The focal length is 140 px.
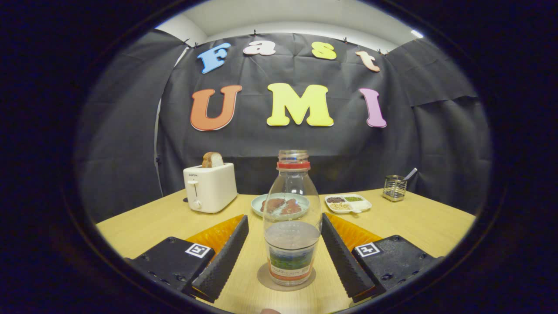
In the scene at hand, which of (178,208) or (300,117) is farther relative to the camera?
(300,117)

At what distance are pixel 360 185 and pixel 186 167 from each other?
0.98 m

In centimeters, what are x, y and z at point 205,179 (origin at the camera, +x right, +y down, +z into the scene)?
(-22.9, 5.7, 37.7)

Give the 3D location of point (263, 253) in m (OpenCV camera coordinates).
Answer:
(-0.037, 0.196, 0.216)

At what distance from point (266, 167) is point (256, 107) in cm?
35.5

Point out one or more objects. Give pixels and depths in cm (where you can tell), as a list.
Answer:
- clear bottle [291,218]
- white toaster [211,186]: 38.7 cm
- wooden table [414,226]
- divided dish [348,203]: 44.3 cm
- round coaster [286,288]
- wire holder [394,188]

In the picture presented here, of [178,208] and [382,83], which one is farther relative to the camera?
[382,83]

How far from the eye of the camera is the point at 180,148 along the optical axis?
661 mm

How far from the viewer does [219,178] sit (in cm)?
43.0

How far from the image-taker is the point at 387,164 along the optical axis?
2.339ft

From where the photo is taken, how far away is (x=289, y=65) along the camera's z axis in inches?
26.92

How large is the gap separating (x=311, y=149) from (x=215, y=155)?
0.44 meters

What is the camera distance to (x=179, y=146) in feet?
2.17

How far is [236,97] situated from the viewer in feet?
2.22

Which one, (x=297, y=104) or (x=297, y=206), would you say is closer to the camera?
(x=297, y=206)

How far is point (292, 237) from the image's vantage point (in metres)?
0.11

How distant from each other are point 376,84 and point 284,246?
1.13 meters

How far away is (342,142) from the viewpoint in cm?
69.2
